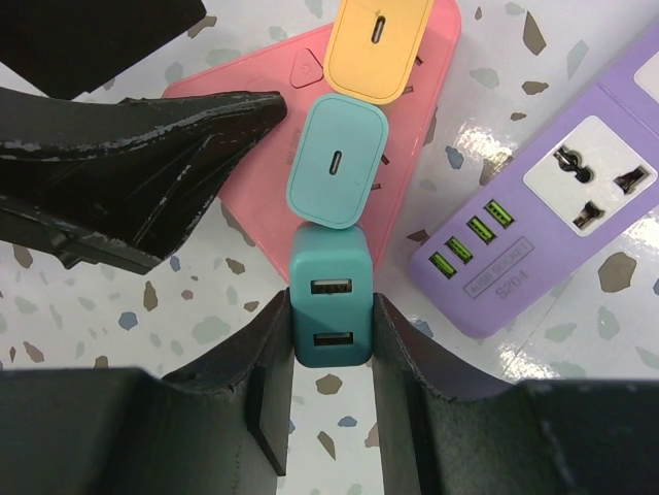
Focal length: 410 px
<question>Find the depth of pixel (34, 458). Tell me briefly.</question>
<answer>3.0cm or so.</answer>
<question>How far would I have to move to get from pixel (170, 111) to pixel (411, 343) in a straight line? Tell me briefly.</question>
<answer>The distance is about 9.9cm.</answer>
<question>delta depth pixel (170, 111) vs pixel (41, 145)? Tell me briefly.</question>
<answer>Roughly 3.5cm.</answer>
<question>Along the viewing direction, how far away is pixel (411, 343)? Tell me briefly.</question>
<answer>The depth is 9.4cm.</answer>
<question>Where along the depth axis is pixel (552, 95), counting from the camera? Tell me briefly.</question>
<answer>I'd estimate 17.9cm.</answer>
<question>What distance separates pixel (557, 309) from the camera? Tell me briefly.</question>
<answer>19.2cm.</answer>
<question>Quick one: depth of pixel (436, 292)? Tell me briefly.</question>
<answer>Depth: 17.7cm.</answer>
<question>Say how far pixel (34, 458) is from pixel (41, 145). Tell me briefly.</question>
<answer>About 8.2cm.</answer>
